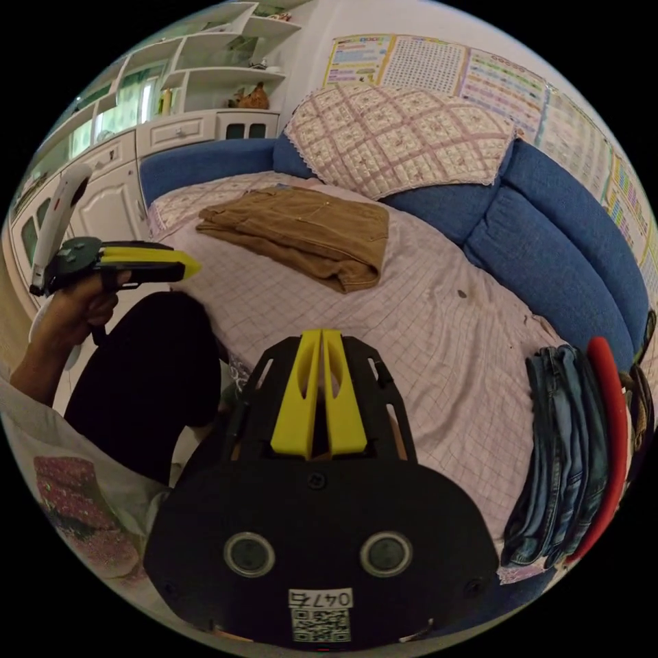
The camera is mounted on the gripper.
What is the direct line distance between the brown pants seen at (301, 233) and the spot at (436, 288)?
51.5 cm
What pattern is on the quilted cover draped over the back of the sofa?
A diamond lattice with floral patches
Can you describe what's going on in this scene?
Someone is using hand-held grippers with yellow tips beside a blue sofa covered in pale pink fabric. A folded brown garment lies on the fabric, and a stack of folded denim sits off to the right. White cabinets and shelves stand in the background, and colourful charts hang on the wall.
